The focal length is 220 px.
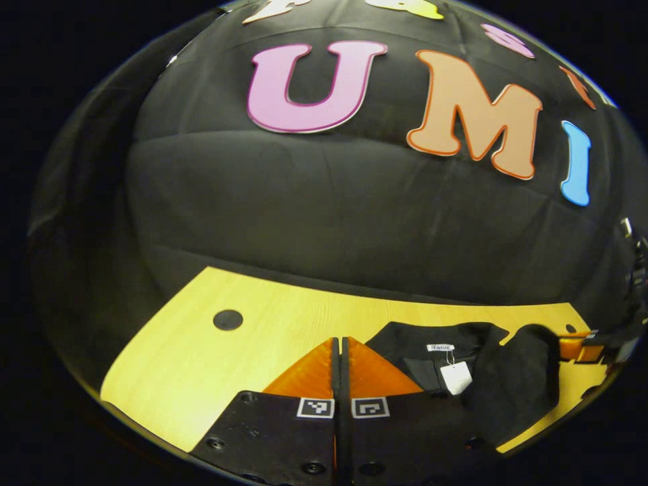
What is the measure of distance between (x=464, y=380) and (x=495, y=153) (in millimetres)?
464

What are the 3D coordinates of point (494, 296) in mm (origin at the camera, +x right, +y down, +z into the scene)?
(464, 169, 433)

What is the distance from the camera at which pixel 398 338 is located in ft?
0.911

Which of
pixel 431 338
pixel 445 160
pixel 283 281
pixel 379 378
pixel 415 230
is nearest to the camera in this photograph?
pixel 379 378

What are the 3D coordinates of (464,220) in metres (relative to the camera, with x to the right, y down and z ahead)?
(0.285, -0.054, 0.368)

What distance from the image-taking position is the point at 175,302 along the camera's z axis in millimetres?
310

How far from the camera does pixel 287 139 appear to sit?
356 millimetres

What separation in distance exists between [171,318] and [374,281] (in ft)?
1.399

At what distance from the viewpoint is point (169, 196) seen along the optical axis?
1.433 feet

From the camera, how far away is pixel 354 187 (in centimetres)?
37.8

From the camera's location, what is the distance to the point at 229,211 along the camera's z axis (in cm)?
43.5

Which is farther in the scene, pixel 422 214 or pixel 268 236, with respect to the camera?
pixel 268 236

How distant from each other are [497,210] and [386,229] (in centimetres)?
25.9

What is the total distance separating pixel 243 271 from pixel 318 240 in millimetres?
206

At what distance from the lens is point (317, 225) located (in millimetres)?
423

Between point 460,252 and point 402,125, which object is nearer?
point 402,125

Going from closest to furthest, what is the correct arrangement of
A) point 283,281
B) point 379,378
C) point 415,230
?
1. point 379,378
2. point 415,230
3. point 283,281

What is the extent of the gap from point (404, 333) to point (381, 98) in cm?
46.2

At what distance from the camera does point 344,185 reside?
1.245ft

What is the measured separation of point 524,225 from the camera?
13.25 inches

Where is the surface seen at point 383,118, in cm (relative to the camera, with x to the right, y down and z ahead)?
(10.1, -25.8, 31.6)

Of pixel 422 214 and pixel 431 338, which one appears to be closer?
pixel 431 338

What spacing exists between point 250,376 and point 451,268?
0.460 meters
